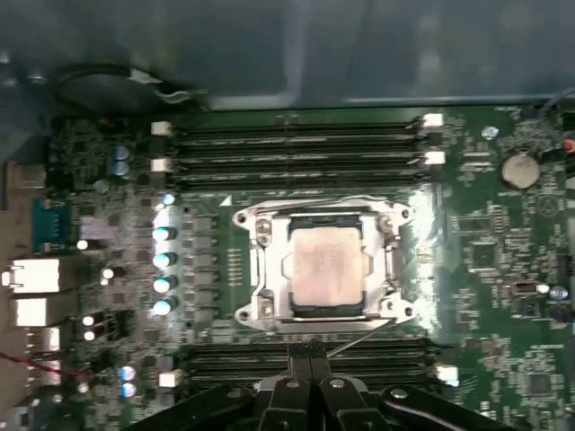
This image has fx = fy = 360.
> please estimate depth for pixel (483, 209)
20.6 cm
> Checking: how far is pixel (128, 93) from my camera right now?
18.2 cm
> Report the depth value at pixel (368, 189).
20.5 cm
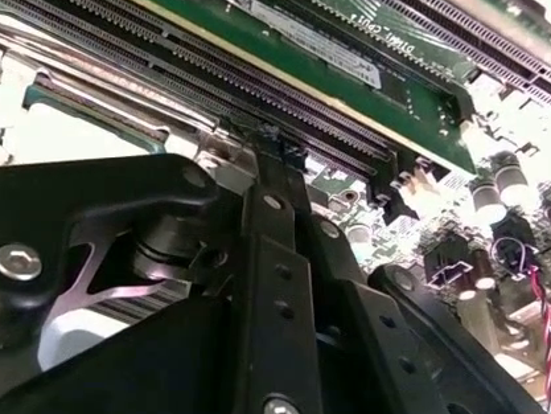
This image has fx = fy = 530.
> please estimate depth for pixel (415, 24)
12.7 cm
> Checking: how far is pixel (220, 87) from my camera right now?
13.9 cm
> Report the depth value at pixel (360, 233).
17.7 cm
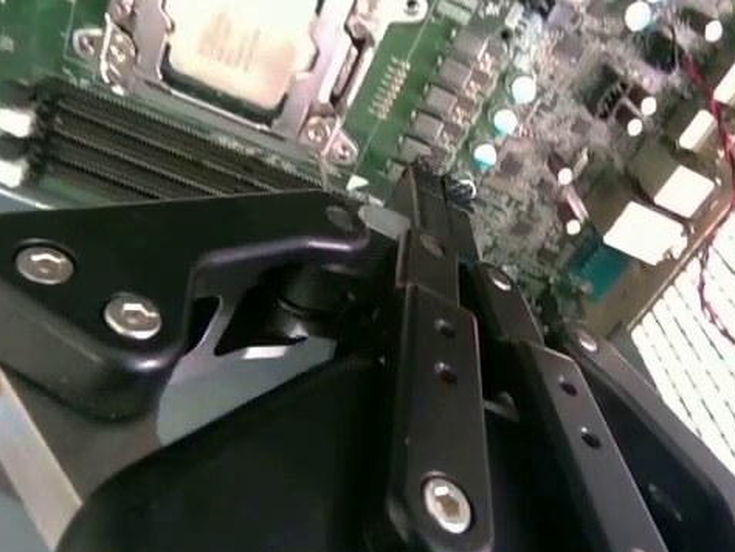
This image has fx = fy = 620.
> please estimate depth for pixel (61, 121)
21.5 cm
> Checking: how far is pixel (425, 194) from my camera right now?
14.5 cm
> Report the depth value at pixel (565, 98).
20.9 cm
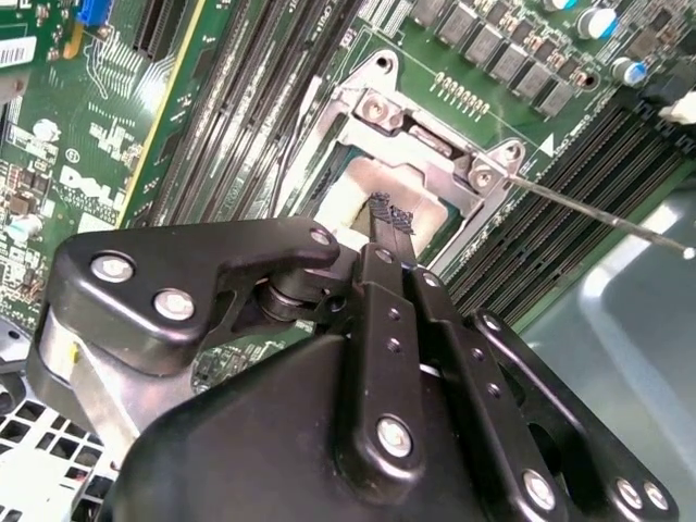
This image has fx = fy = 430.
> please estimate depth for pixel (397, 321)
9.1 cm
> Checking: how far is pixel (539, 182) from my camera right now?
16.2 cm
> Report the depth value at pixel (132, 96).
14.9 cm
